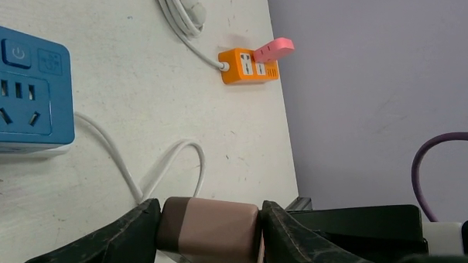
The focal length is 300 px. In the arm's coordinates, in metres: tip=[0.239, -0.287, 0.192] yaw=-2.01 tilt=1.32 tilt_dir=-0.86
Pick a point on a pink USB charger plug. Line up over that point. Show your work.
Pink USB charger plug: pixel (211, 230)
Going straight down, the gripper lands at: (33, 217)
Offset right in the picture: about -0.012 m (as if seen from straight overhead; perspective puts the point's pixel right of the landing spot)
Offset up in the picture: about -0.011 m
Picture right, in the arm's axes = (cos(yaw), sin(yaw)) = (cos(-2.01), sin(-2.01)) = (-0.425, -0.905)
Picture up, in the arm's axes = (-sin(yaw), cos(yaw)) = (0.905, -0.425)
Move = offset right * picture right + offset up * picture up = -0.012 * (-0.425, -0.905) + (-0.011) * (0.905, -0.425) = (-0.005, 0.016) m
Target = tip + move = (0.239, -0.287) + (-0.005, 0.016) = (0.234, -0.271) m
Length of the move = sqrt((-0.005)^2 + 0.016^2) = 0.017 m
Lined up before the move (within 0.02 m)? 0.017 < 0.02, so yes
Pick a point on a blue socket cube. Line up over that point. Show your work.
Blue socket cube: pixel (23, 89)
Going straight down, the gripper lands at: (33, 217)
Offset right in the picture: about -0.057 m
Offset up in the picture: about 0.062 m
Picture right, in the arm's axes = (cos(yaw), sin(yaw)) = (cos(-2.01), sin(-2.01)) = (-0.425, -0.905)
Picture up, in the arm's axes = (-sin(yaw), cos(yaw)) = (0.905, -0.425)
Move = offset right * picture right + offset up * picture up = -0.057 * (-0.425, -0.905) + 0.062 * (0.905, -0.425) = (0.080, 0.025) m
Target = tip + move = (0.239, -0.287) + (0.080, 0.025) = (0.319, -0.262) m
Length of the move = sqrt(0.080^2 + 0.025^2) = 0.084 m
Lined up before the move (within 0.02 m)? 0.084 >= 0.02, so no
